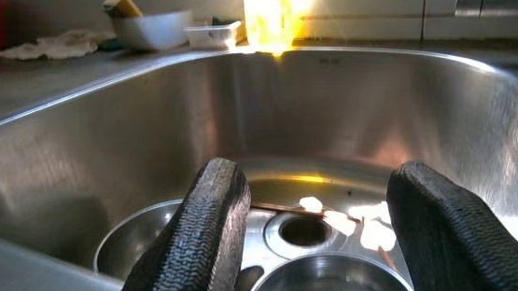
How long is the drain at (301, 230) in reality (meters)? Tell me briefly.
Estimated 0.07 meters.
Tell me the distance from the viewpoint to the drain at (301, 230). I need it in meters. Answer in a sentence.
The drain at (301, 230) sits about 0.51 meters away.
